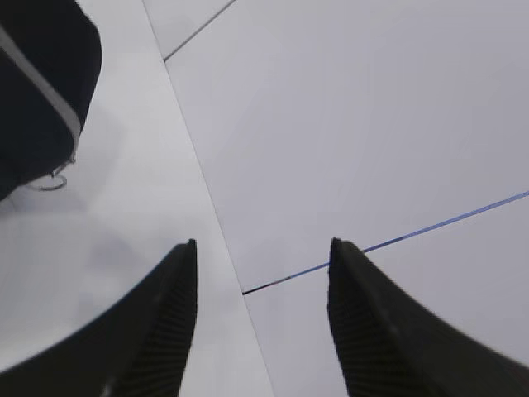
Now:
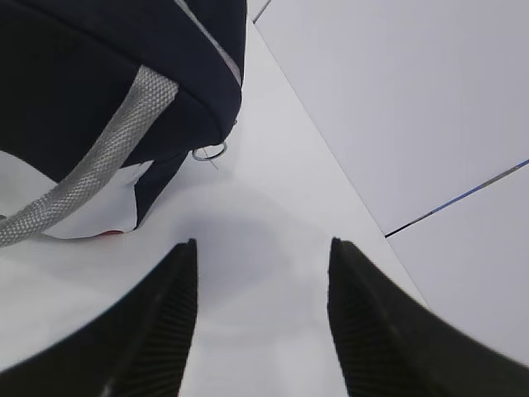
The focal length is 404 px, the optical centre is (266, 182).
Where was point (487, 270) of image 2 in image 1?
[325, 342]
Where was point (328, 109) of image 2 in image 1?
[217, 157]
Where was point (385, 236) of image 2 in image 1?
[243, 294]
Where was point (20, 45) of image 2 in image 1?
out of view
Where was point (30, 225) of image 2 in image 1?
out of view
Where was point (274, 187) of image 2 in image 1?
[137, 225]
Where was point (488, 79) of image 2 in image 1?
[353, 165]
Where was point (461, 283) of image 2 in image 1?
[302, 351]
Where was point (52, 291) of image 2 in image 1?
out of view
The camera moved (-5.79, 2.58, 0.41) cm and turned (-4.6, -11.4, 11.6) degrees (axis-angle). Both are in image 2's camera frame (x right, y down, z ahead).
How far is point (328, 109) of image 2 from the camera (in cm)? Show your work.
In image 1: (217, 157)
Lens distortion: small
Without the rotation = (217, 157) rotated by (4.6, 11.4, -11.6) degrees = (290, 127)
Parallax in x = 290 - 328 = -38 px
Pixels from centre = 290 - 266 = 24 px
Depth = (focal length * move right - pixels from centre * move ahead) / parallax = (404 * (-5.79) - 24 * 0.41) / (-38) = (-2339.16 - 9.84) / (-38) = -2349 / (-38) = 61.8 cm
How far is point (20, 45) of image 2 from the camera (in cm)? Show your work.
In image 1: out of view, so can't triangulate
Depth by eye ≈ 17.6 cm
